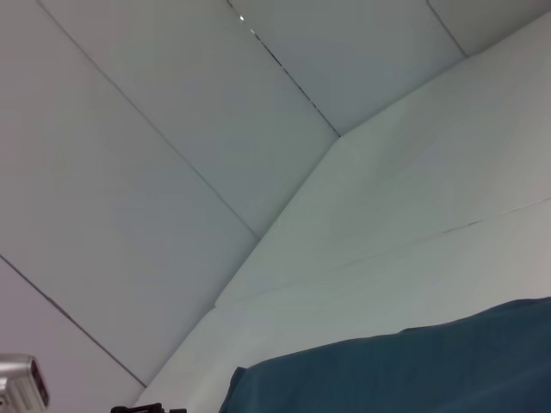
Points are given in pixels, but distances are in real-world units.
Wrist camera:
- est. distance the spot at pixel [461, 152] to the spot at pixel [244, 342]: 40.4 centimeters.
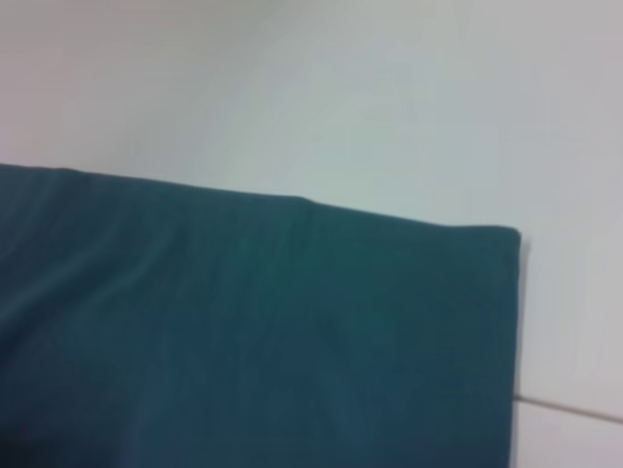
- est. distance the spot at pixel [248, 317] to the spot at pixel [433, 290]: 12.3 centimeters.
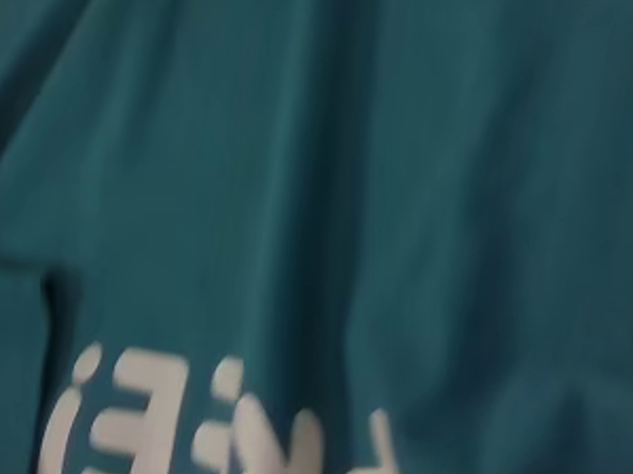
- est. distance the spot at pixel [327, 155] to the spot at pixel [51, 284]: 12.7 centimeters.
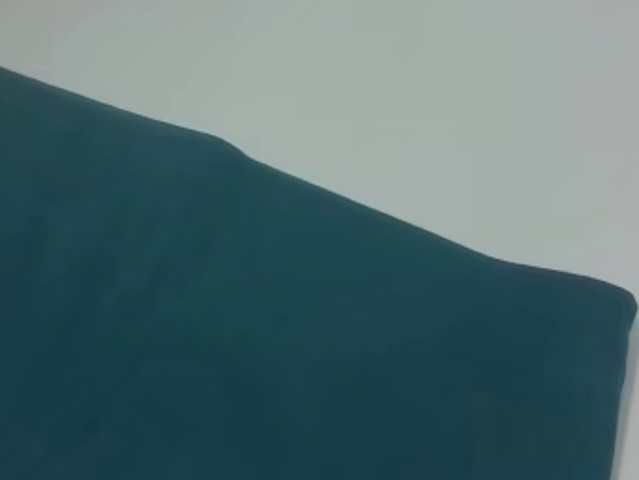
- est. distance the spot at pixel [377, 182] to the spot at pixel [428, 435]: 11.5 centimeters.
